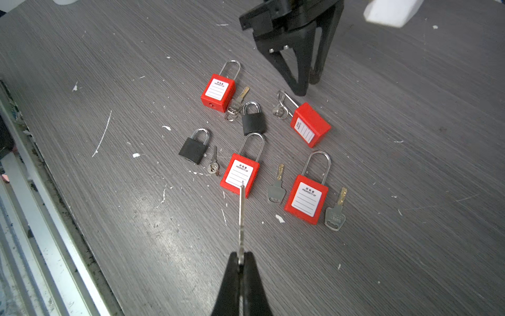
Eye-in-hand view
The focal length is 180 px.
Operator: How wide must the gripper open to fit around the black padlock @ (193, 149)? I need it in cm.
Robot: About 3.3 cm.
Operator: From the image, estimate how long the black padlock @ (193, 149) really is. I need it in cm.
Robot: About 5.4 cm.
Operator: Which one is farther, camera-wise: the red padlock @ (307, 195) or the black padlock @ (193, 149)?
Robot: The black padlock.
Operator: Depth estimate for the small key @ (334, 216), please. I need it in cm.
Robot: About 22.0 cm.
